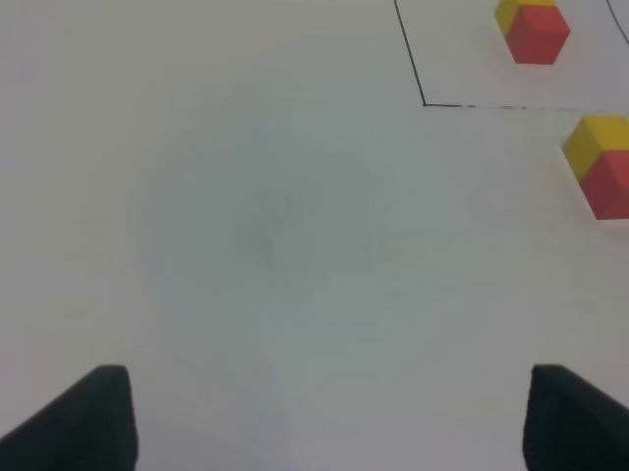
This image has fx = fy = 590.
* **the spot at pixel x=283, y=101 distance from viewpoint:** 52 centimetres
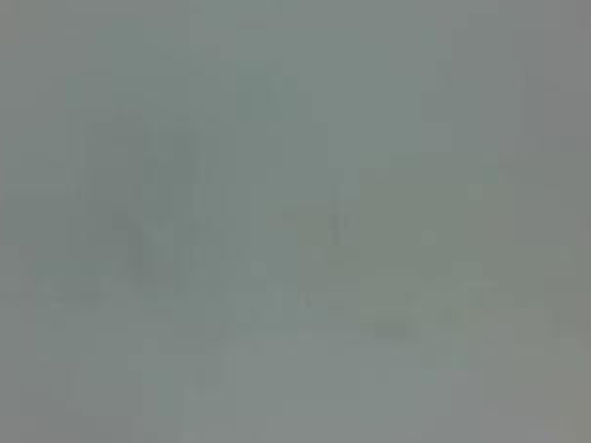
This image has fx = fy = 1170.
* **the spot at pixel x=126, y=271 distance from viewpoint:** 41 centimetres
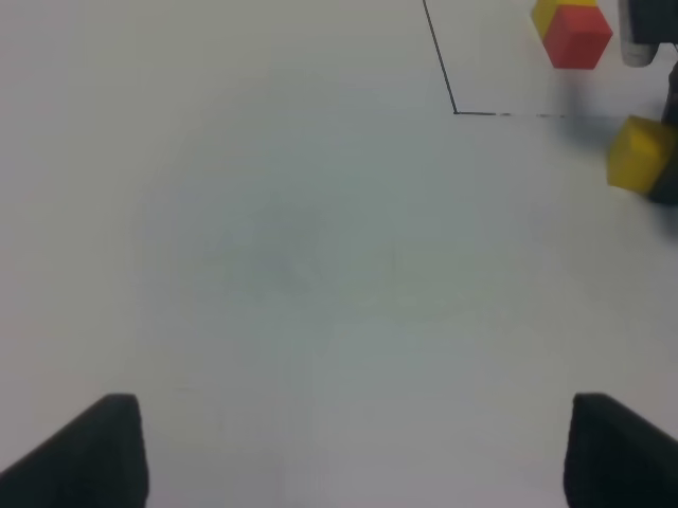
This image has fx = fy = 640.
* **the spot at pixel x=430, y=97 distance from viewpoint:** 55 centimetres
